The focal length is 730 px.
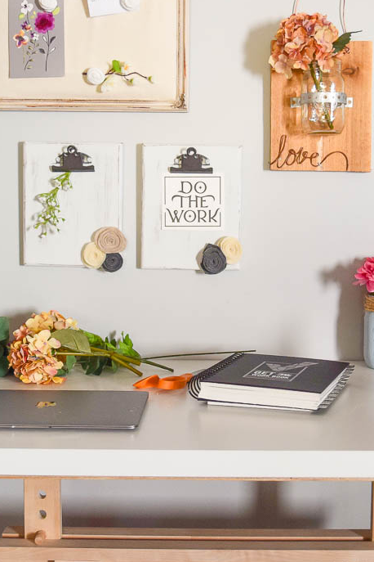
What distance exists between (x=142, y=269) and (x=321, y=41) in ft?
1.80

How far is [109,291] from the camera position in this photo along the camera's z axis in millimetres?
1450

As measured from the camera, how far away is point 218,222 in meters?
1.42

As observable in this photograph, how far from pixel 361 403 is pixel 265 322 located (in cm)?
35

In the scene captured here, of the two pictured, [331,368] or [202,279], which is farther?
[202,279]

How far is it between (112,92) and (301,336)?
1.99ft

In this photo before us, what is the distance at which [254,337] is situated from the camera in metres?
1.45

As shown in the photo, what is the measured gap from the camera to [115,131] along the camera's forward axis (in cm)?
141

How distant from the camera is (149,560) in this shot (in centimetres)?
114

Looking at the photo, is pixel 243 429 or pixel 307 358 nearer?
pixel 243 429

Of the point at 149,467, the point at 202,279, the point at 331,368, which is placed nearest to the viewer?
the point at 149,467

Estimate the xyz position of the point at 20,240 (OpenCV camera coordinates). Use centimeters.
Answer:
(-33, -8, 144)

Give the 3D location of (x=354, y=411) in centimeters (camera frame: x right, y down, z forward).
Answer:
(25, 20, 111)

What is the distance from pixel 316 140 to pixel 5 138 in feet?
1.99

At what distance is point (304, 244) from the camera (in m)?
1.43

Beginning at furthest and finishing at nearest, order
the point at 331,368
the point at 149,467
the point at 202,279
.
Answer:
the point at 202,279
the point at 331,368
the point at 149,467

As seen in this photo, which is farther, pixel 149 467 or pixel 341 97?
pixel 341 97

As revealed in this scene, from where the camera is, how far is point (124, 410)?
3.57 feet

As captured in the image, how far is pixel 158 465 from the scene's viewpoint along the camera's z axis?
96 cm

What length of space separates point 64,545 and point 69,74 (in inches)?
33.2

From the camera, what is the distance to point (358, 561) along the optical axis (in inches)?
44.2

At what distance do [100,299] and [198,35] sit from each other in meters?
0.55

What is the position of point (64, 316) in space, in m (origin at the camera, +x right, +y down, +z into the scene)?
(-0.25, 0.07, 1.46)
